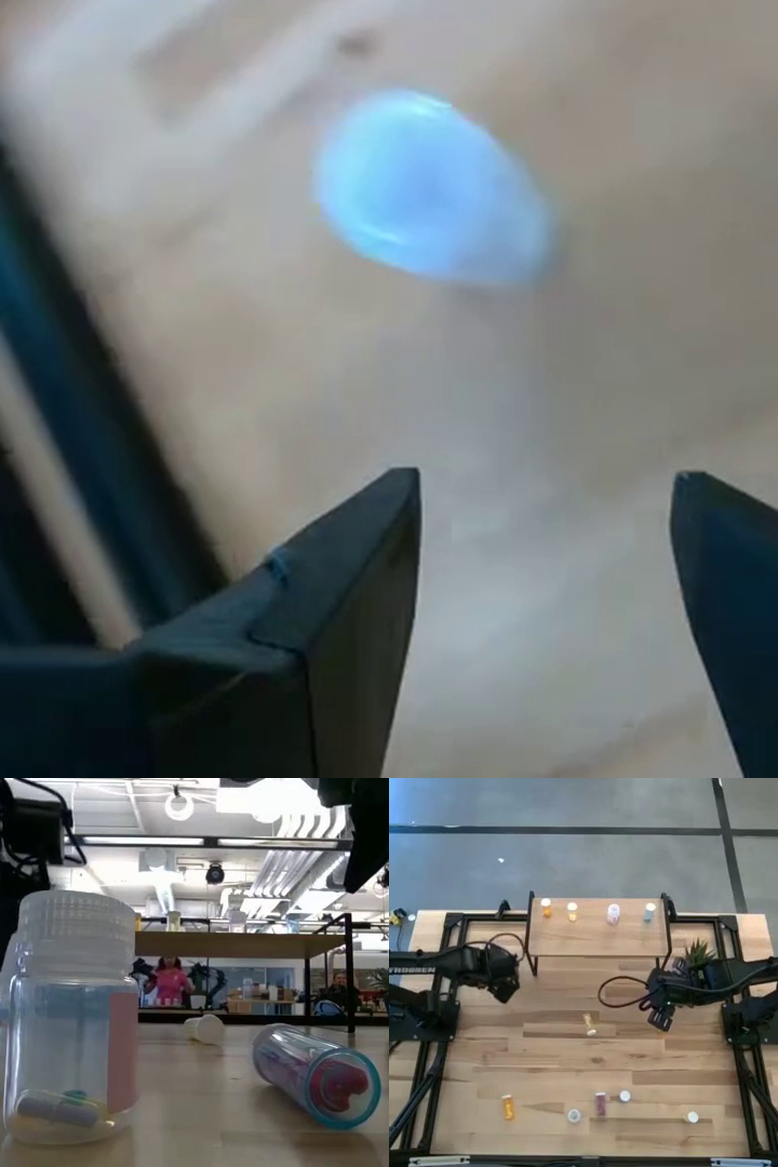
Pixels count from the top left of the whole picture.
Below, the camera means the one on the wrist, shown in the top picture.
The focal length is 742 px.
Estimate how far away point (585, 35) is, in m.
0.189
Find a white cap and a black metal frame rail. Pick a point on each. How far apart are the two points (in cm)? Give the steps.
White cap: at (432, 181), depth ≈ 20.2 cm
Black metal frame rail: at (72, 384), depth ≈ 22.3 cm
Offset across the image ≈ 12.4 cm
Depth offset = 22.3 - 20.2 = 2.1 cm
Straight-line distance = √(offset across the image² + depth offset²) = √(12.4² + 2.1²) = 12.6 cm
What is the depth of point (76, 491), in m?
0.224
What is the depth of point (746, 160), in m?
0.180
